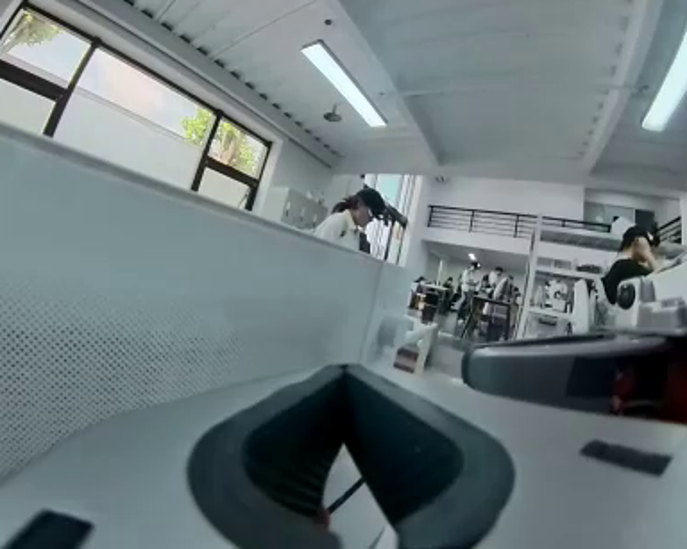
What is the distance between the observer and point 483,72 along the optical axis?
1807 millimetres

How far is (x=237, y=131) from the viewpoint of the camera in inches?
126.12

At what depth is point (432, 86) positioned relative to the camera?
2.19 metres

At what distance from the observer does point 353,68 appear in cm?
217.5

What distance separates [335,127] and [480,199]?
2899 millimetres

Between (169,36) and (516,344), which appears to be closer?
(516,344)

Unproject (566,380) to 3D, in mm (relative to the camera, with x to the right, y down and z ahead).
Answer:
(104, 53, 106)

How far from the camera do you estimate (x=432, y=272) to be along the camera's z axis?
4956 mm

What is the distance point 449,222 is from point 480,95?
2.79 m

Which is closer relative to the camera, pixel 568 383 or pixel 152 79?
pixel 568 383

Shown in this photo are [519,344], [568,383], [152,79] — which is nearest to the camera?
[568,383]

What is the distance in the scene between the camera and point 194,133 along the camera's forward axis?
2736 mm

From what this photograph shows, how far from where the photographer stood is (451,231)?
4.71 meters

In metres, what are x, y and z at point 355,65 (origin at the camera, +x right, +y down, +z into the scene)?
(0.118, -1.980, 2.119)

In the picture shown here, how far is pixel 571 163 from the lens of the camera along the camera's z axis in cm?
260.8

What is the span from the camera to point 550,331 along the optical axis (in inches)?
95.35

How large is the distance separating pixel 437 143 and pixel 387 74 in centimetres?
159.0

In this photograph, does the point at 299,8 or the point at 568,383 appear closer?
the point at 568,383

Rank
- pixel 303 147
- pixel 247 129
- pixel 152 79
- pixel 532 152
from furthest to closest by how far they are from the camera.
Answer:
pixel 303 147 > pixel 247 129 > pixel 532 152 > pixel 152 79

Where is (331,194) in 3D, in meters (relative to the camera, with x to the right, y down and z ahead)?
(-0.197, -1.362, 4.437)

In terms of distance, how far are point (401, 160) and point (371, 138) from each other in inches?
21.98

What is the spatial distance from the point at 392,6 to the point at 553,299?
316.6 cm

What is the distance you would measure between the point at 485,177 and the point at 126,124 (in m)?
4.39
